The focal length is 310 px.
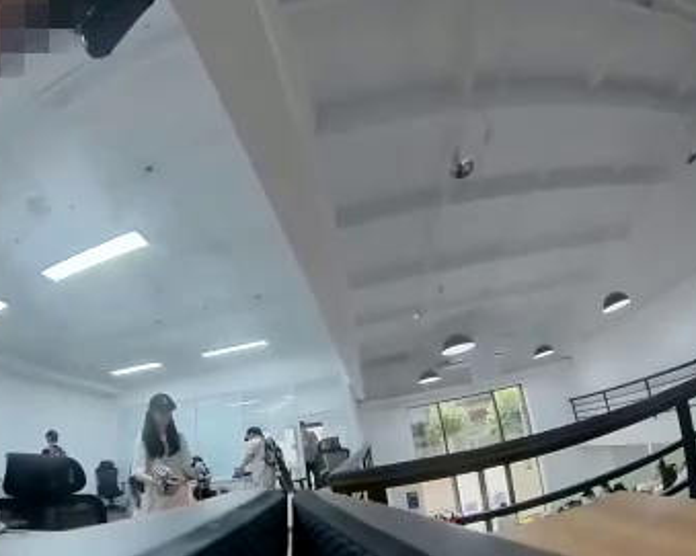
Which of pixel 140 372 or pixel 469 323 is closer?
pixel 140 372

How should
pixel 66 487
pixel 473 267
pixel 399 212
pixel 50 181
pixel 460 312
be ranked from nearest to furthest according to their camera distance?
pixel 66 487 → pixel 50 181 → pixel 399 212 → pixel 473 267 → pixel 460 312

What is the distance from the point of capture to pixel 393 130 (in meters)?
3.13

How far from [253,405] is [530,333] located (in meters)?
7.28

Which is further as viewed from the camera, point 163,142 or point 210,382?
point 210,382

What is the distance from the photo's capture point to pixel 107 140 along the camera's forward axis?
2.29 metres

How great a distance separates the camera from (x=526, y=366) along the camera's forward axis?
7592mm

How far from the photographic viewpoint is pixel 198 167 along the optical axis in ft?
9.56

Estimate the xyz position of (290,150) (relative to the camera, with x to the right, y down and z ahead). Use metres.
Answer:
(-0.221, -0.524, 1.247)

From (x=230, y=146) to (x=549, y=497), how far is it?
3.46 m

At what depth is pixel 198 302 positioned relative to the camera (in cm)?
508.2

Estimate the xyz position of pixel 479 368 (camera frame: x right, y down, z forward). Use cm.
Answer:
(329.1, 211.7, 732.9)

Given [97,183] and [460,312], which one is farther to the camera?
[460,312]

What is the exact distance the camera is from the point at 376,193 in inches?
153.91

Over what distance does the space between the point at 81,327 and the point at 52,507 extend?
572.7 cm

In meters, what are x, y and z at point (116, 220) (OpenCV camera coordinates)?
(-2.673, -0.789, 3.096)

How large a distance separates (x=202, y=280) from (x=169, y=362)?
2911 millimetres

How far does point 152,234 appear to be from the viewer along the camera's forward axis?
11.446ft

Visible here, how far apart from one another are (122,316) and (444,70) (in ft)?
19.72

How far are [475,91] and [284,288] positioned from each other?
12.883 ft

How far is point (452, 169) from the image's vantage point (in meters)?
2.60

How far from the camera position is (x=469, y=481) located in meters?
7.49

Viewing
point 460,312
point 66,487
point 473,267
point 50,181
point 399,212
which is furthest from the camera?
point 460,312
